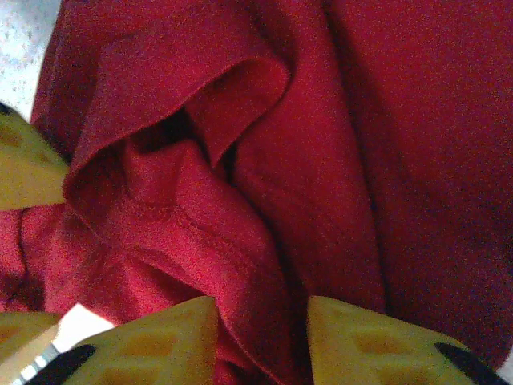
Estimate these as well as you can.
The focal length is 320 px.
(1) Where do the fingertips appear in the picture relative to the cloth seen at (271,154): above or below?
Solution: below
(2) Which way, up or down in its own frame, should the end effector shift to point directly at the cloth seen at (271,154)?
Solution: up
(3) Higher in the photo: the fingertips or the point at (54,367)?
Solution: the fingertips
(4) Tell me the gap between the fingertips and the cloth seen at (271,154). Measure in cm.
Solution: 4.9 centimeters
